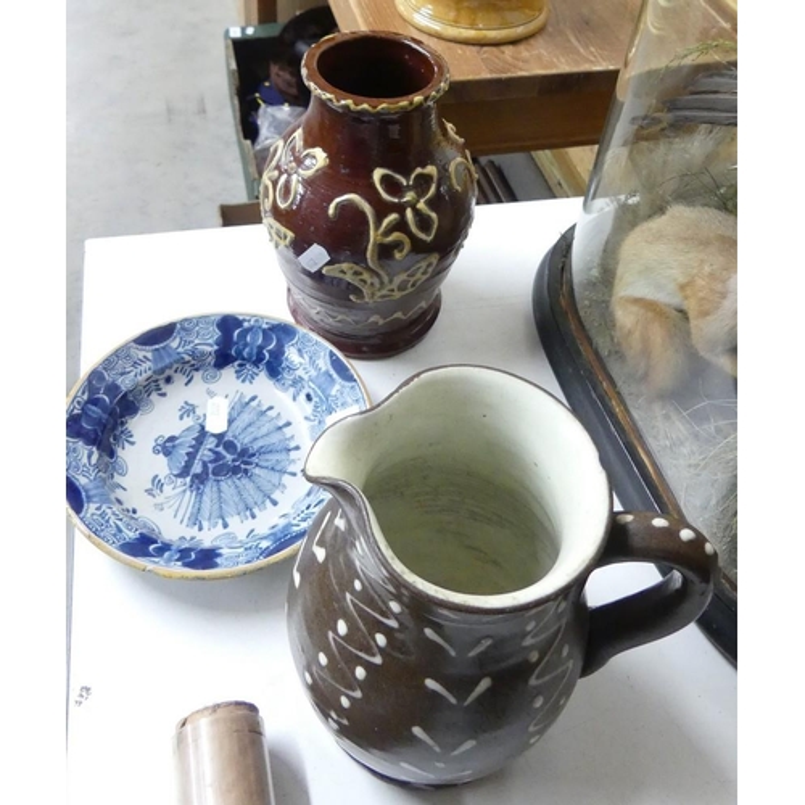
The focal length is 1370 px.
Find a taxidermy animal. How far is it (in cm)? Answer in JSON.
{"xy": [678, 295], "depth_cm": 96.8}
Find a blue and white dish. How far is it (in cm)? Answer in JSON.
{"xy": [205, 443], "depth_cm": 102.5}
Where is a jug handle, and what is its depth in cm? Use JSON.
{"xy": [656, 598], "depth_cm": 78.0}
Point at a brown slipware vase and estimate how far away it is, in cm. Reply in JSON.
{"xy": [369, 194], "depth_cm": 95.4}
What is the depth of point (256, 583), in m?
0.94
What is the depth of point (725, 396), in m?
0.94
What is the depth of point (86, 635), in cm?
91.2
